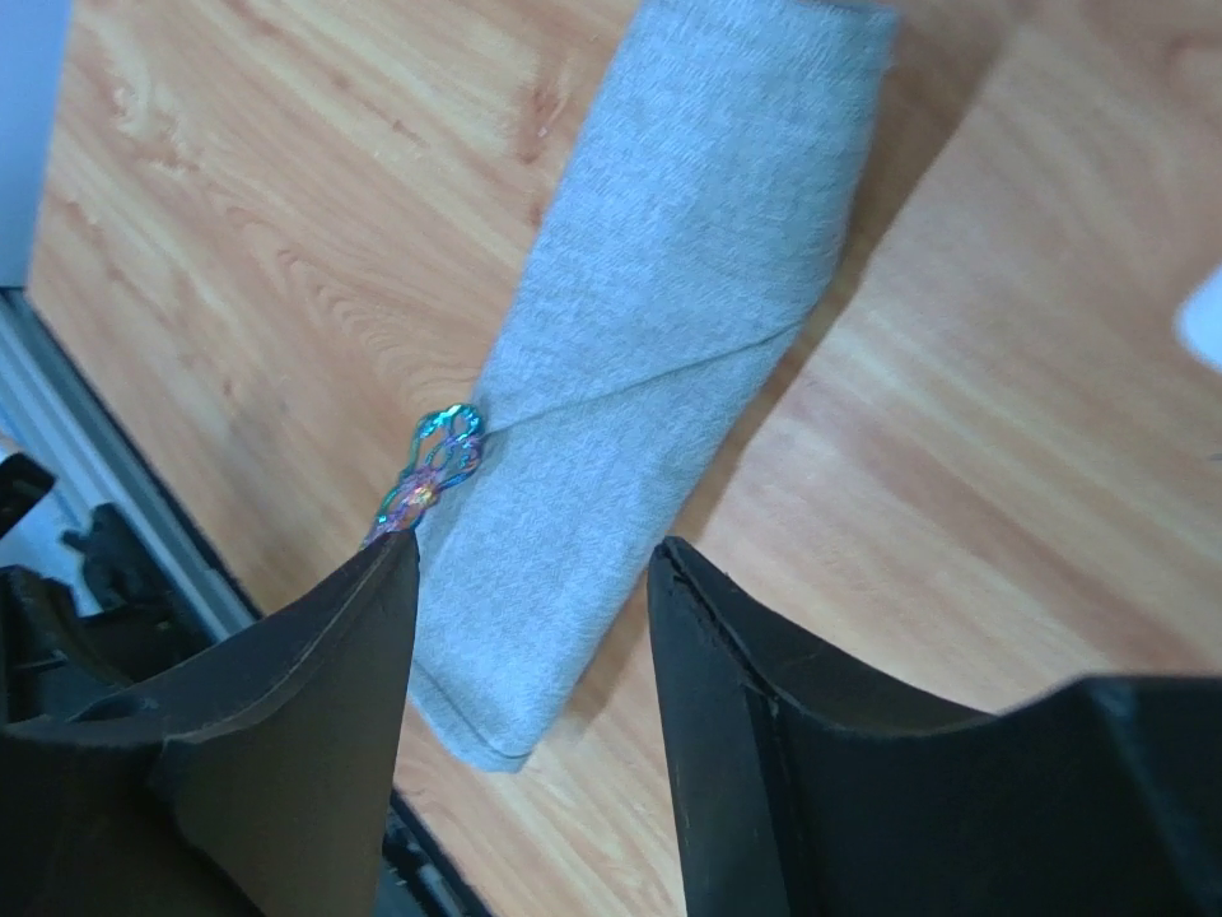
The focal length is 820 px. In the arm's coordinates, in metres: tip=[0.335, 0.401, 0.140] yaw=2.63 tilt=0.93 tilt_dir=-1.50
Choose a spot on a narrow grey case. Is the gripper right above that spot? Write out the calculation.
Narrow grey case: pixel (676, 325)
Where the gripper would land: (775, 465)
Offset right in the image ≈ -0.021 m
Offset up in the image ≈ 0.041 m
Image right, in the arm's axes = (cos(yaw), sin(yaw)) = (cos(2.63), sin(2.63)) = (-0.872, 0.490)
Image up, in the arm's axes = (-sin(yaw), cos(yaw)) = (-0.490, -0.872)
Move = offset right × image right + offset up × image up = -0.021 × (-0.872, 0.490) + 0.041 × (-0.490, -0.872) = (-0.002, -0.046) m
New position = tip + move = (0.335, 0.401) + (-0.002, -0.046) = (0.333, 0.355) m
Distance to move = √((-0.002)² + (-0.046)²) = 0.046 m
Lined up (within 0.02 m)? 0.046 ≥ 0.02, so no
